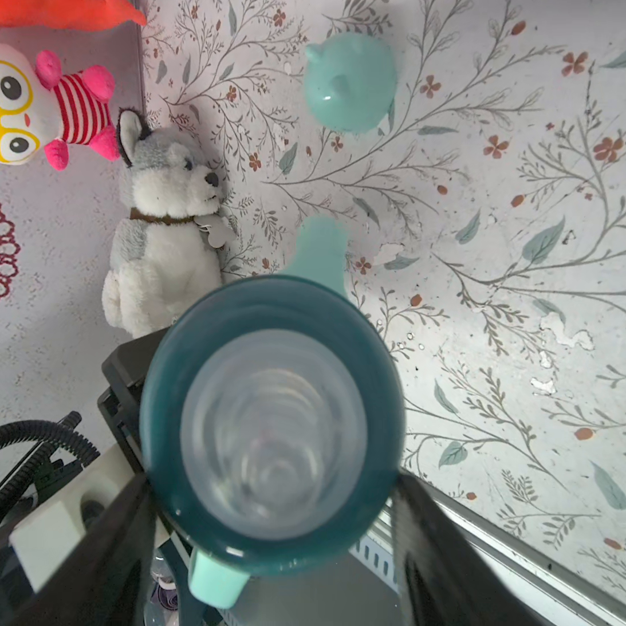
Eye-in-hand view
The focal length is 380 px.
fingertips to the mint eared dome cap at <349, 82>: 5.2 centimetres to the right, then 8.3 centimetres up, then 24.2 centimetres forward.
